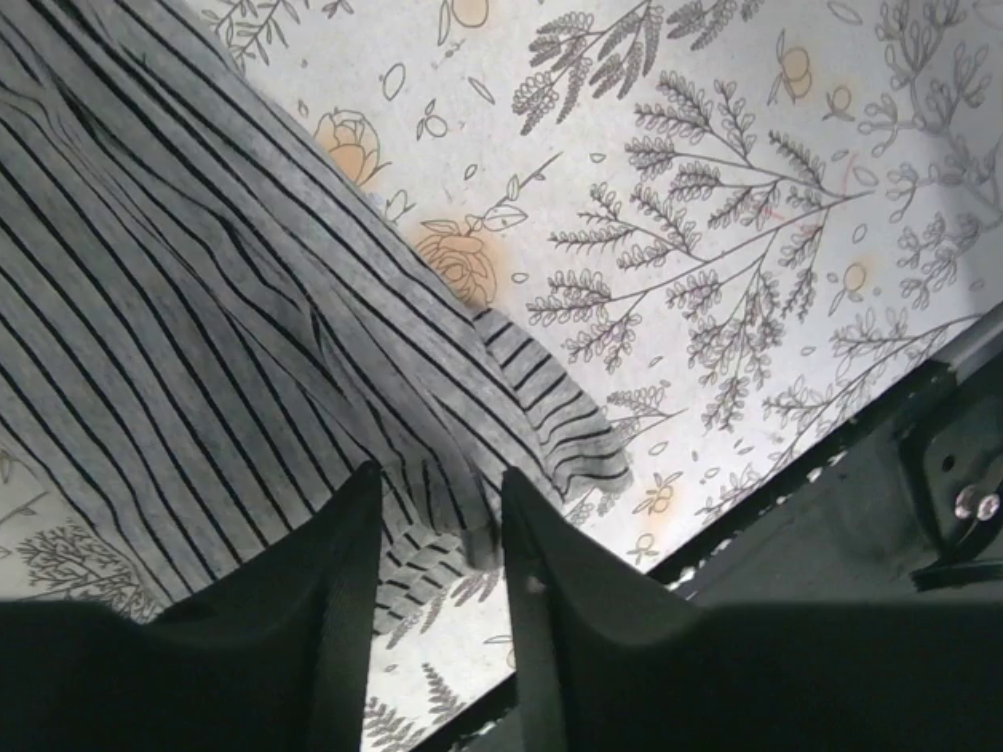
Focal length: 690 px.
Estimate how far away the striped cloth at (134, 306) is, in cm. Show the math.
True span: about 9.3 cm
Edge pixels: (2, 440), (304, 135)
Apparent span = sqrt((304 - 2)^2 + (440 - 135)^2) = 429 px
Depth = focal length * true span / apparent span = 690 * 9.3 / 429 = 15.0 cm
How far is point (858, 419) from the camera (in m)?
0.236
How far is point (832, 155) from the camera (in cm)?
20.5
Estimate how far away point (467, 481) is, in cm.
18.1
